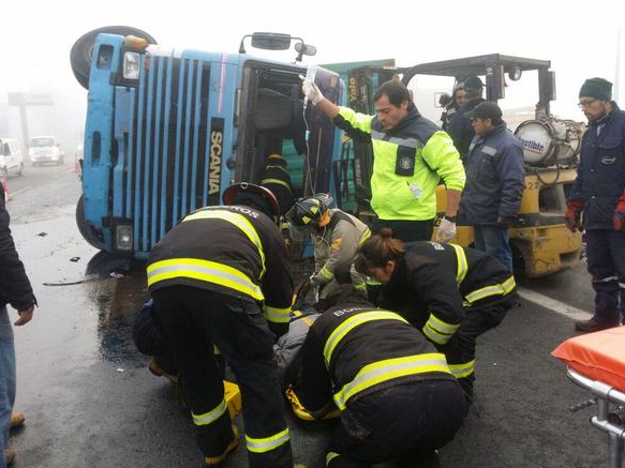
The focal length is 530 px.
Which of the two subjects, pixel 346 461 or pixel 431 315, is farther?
pixel 431 315

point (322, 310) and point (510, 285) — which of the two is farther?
point (322, 310)

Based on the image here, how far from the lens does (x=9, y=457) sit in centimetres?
252

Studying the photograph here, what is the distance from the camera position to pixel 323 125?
5470 millimetres

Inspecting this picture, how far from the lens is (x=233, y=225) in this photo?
229 cm

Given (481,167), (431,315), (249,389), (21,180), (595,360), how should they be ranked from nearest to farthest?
(595,360) → (249,389) → (431,315) → (481,167) → (21,180)

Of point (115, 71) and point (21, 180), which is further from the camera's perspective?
point (21, 180)

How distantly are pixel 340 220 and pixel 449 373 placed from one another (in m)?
1.89

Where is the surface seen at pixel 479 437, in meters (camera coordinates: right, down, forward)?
(0.86, 1.05, 2.73)

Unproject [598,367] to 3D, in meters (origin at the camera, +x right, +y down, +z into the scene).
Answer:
(0.85, 0.40, 1.58)

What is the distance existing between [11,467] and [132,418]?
24.0 inches

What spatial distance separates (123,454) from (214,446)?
1.67 feet

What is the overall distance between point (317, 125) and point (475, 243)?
1.97 metres

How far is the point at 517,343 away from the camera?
389cm

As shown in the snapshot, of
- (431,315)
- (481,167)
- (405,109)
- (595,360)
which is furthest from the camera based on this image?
(481,167)

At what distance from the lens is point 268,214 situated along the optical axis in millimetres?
2671

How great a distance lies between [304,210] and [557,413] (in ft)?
6.73

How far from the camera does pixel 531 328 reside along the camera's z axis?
4160 millimetres

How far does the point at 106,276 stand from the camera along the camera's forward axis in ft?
18.5

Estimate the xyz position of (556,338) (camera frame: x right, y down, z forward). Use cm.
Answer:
(182, 78, 394)

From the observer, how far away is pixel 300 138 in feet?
18.2

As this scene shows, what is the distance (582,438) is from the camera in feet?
8.80

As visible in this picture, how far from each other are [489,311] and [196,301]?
164cm
